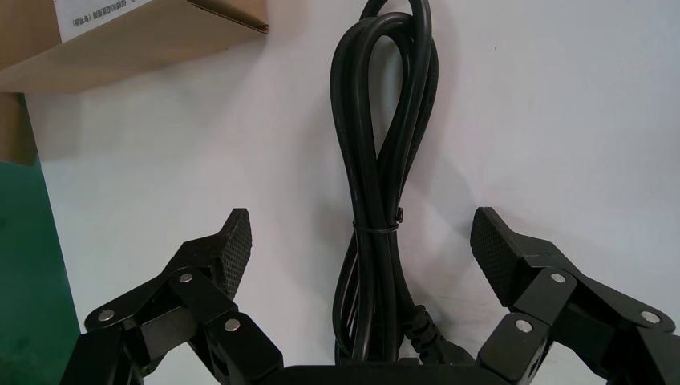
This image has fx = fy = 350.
estimated 3D distance, point <431, 217> to point <286, 143> = 8.3 centimeters
point <176, 97> observed depth = 20.8 centimeters
shallower of point <431, 217> and point <82, 177> = point <431, 217>
distance from camera to point <296, 18> = 16.8 centimeters
nearest pick (point <122, 33>, point <248, 176>) = point <122, 33>
point <286, 143> z-depth = 18.5 centimeters
true distance point <122, 33> to point <248, 176> = 8.8 centimeters
direct distance point <82, 177>–point <296, 18> = 21.1 centimeters
